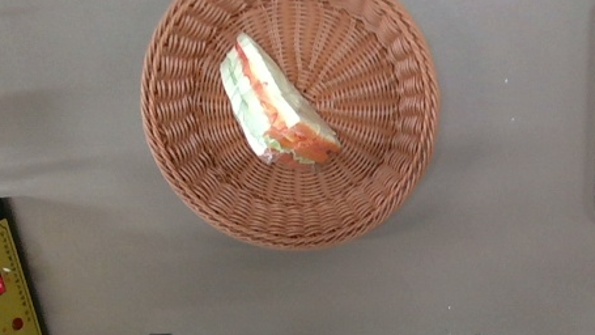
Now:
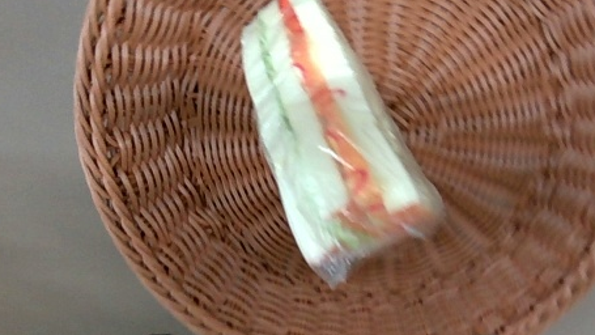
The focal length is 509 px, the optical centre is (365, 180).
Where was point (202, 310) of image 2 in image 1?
[220, 216]
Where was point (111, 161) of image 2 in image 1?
[163, 141]
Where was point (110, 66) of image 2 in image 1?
[157, 92]
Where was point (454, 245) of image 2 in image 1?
[357, 164]
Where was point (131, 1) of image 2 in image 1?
[163, 59]
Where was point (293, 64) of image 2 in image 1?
[244, 75]
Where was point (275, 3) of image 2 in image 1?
[234, 48]
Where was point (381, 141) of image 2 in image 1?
[283, 100]
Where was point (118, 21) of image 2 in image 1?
[158, 70]
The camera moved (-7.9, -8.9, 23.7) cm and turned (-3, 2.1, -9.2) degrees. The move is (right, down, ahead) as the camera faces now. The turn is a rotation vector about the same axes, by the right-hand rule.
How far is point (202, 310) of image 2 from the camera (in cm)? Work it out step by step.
Same point in image 1: (220, 216)
Lens distortion: small
Corrected for the turn = (220, 216) rotated by (3, -2.1, 9.2) degrees = (198, 164)
Parallax in y = 164 - 310 = -146 px
Pixels from centre = 164 - 180 = -16 px
Depth = (focal length × move down - pixels from centre × move ahead) / parallax = (509 × (-8.9) - (-16) × 23.7) / (-146) = (-4530.1 - (-379.2)) / (-146) = -4150.9 / (-146) = 28.4 cm
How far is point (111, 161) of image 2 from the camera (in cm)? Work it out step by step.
Same point in image 1: (163, 141)
Lens distortion: small
Corrected for the turn = (163, 141) rotated by (3, -2.1, 9.2) degrees = (151, 79)
Parallax in y = 79 - 161 = -82 px
Pixels from centre = 79 - 180 = -101 px
Depth = (focal length × move down - pixels from centre × move ahead) / parallax = (509 × (-8.9) - (-101) × 23.7) / (-82) = (-4530.1 - (-2393.7)) / (-82) = -2136.4 / (-82) = 26.1 cm
